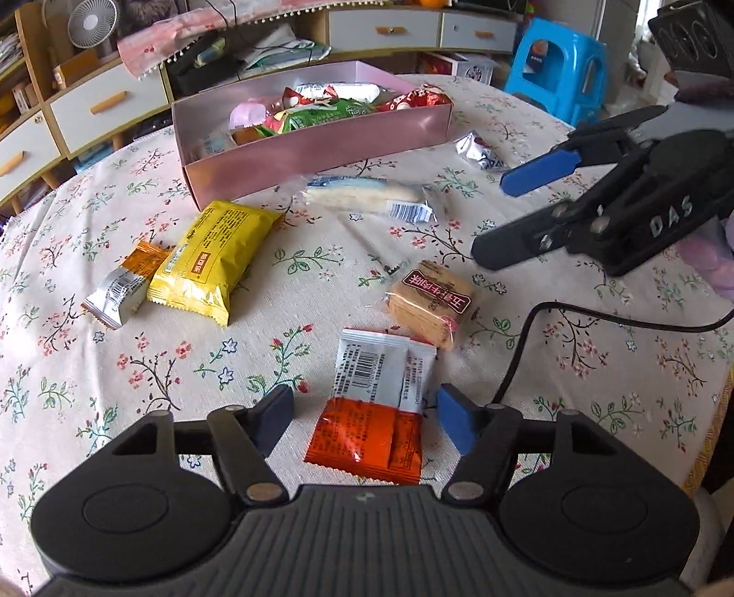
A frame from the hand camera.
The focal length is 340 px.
Do you see a yellow packet anywhere?
Answer:
yes
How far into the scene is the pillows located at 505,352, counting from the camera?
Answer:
no pillows visible
What's the z-distance of point 364,198 from the camera?
Answer:
22 cm
What's the distance from my viewpoint to the floral tablecloth located at 92,368?
Answer:
16 cm
The pink box located at 317,149 and point 618,291: distance?
Answer:
26 cm
Where in the image can you see an orange-and-white sachet?
Answer:
372,409
